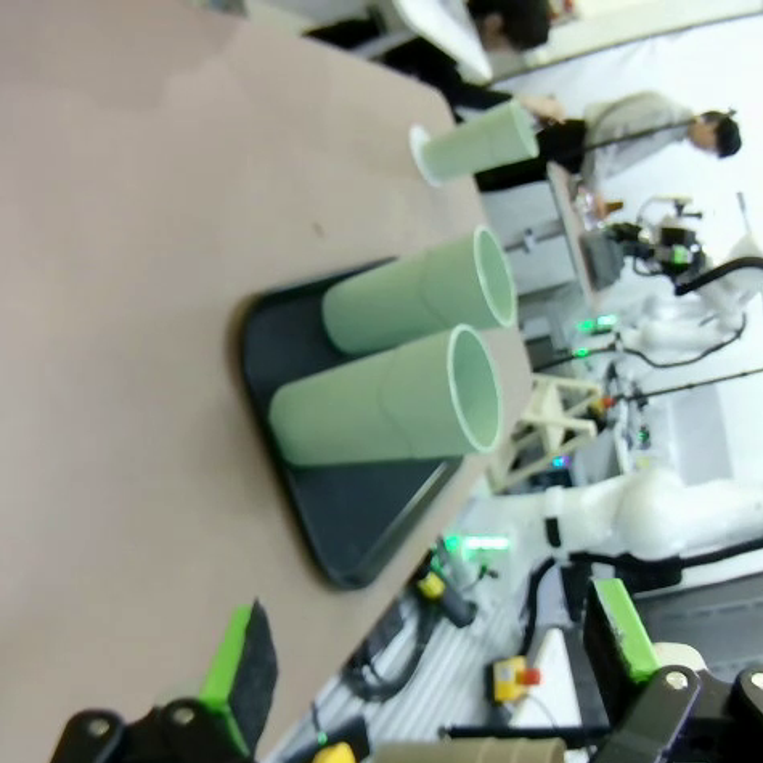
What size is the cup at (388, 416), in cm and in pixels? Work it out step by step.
True size: about 17.1 cm
Edge pixels: (282, 453), (498, 380)
Apparent size = sqrt((498 - 282)^2 + (453 - 380)^2) = 228 px
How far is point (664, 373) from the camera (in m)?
2.74
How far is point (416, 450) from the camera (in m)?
0.39
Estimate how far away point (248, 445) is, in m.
0.42
